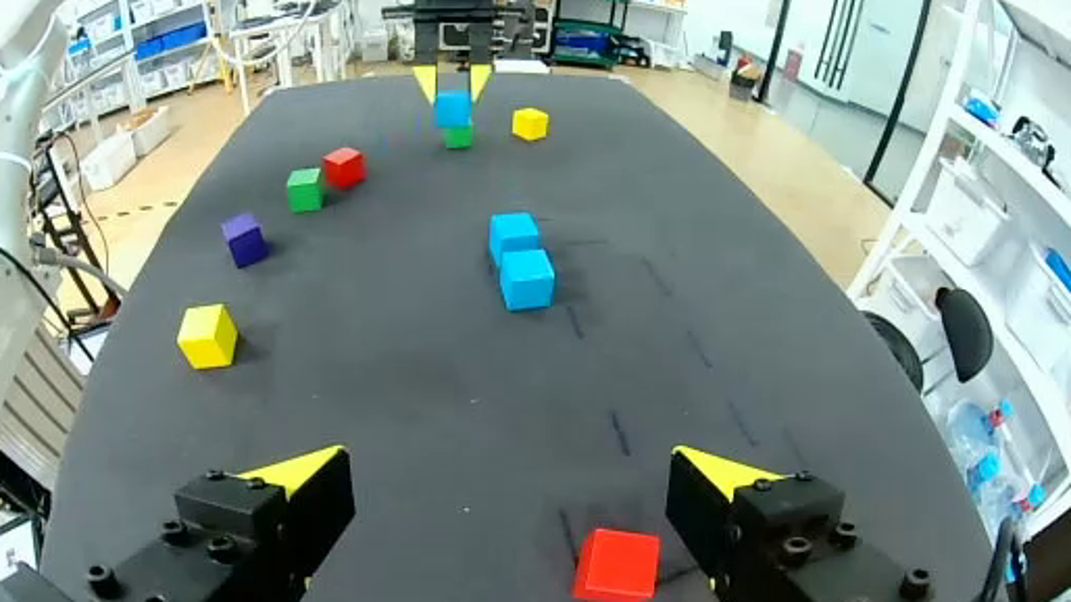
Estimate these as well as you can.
Before the grasp: does the blue cube near column 528, row 271 fit within a 15 millimetres grip aperture? Write 1 for yes and 0 for no. -> 0
How far into the scene is the purple cube near column 246, row 242, counting from the camera? A rough figure will do. -> 302 millimetres
I want the one farther from the camera, the blue cube near column 528, row 271 or the red cube near column 617, row 565. -> the blue cube
